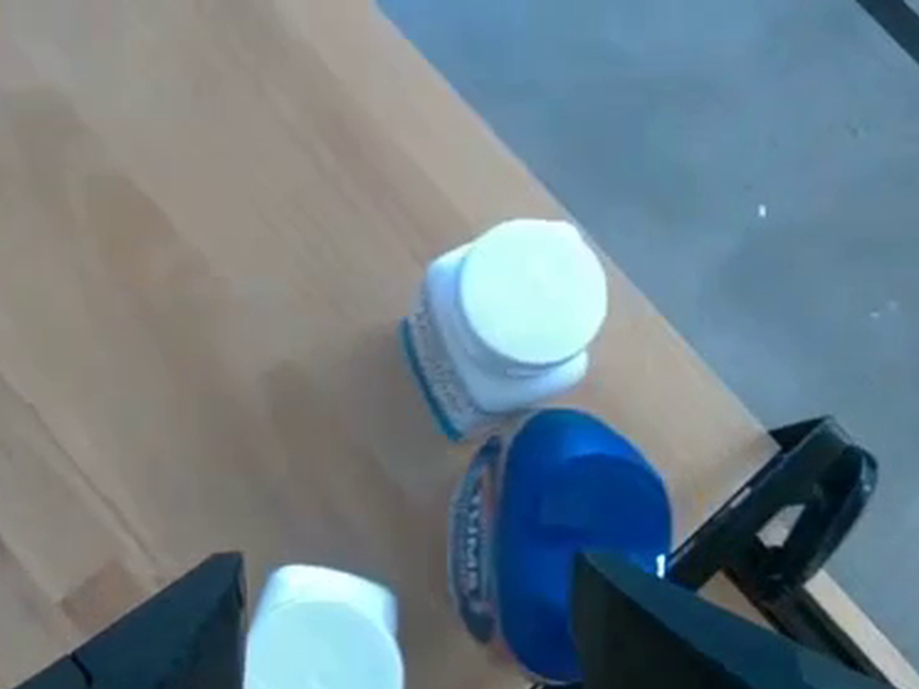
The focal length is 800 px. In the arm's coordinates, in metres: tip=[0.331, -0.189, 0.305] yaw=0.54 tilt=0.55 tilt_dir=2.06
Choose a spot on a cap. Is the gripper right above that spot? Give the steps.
Cap: pixel (534, 282)
Where the gripper would land: (372, 592)
Error right in the image ≈ 0.041 m
Error up in the image ≈ 0.078 m
Image right, in the arm's axes = (cos(yaw), sin(yaw)) = (cos(0.54), sin(0.54)) = (0.858, 0.514)
Image up, in the arm's axes = (-sin(yaw), cos(yaw)) = (-0.514, 0.858)
Move = error right × image right + error up × image up = 0.041 × (0.858, 0.514) + 0.078 × (-0.514, 0.858) = (-0.005, 0.088) m
Goal = tip + move = (0.331, -0.189) + (-0.005, 0.088) = (0.326, -0.101) m
Length of the move = √((-0.005)² + 0.088²) = 0.088 m
Lined up (within 0.02 m)? 0.088 ≥ 0.02, so no
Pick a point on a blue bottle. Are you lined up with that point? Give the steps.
Blue bottle: pixel (562, 495)
Where the gripper would land: (372, 592)
Error right in the image ≈ 0.044 m
Error up in the image ≈ 0.024 m
Image right, in the arm's axes = (cos(yaw), sin(yaw)) = (cos(0.54), sin(0.54)) = (0.858, 0.514)
Image up, in the arm's axes = (-sin(yaw), cos(yaw)) = (-0.514, 0.858)
Move = error right × image right + error up × image up = 0.044 × (0.858, 0.514) + 0.024 × (-0.514, 0.858) = (0.025, 0.043) m
Goal = tip + move = (0.331, -0.189) + (0.025, 0.043) = (0.356, -0.146) m
Length of the move = √(0.025² + 0.043²) = 0.050 m
Lined up (within 0.02 m)? 0.050 ≥ 0.02, so no
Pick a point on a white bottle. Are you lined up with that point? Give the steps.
White bottle: pixel (502, 324)
Where the gripper would land: (372, 592)
Error right in the image ≈ 0.032 m
Error up in the image ≈ 0.067 m
Image right, in the arm's axes = (cos(yaw), sin(yaw)) = (cos(0.54), sin(0.54)) = (0.858, 0.514)
Image up, in the arm's axes = (-sin(yaw), cos(yaw)) = (-0.514, 0.858)
Move = error right × image right + error up × image up = 0.032 × (0.858, 0.514) + 0.067 × (-0.514, 0.858) = (-0.007, 0.074) m
Goal = tip + move = (0.331, -0.189) + (-0.007, 0.074) = (0.324, -0.115) m
Length of the move = √((-0.007)² + 0.074²) = 0.074 m
Lined up (within 0.02 m)? 0.074 ≥ 0.02, so no
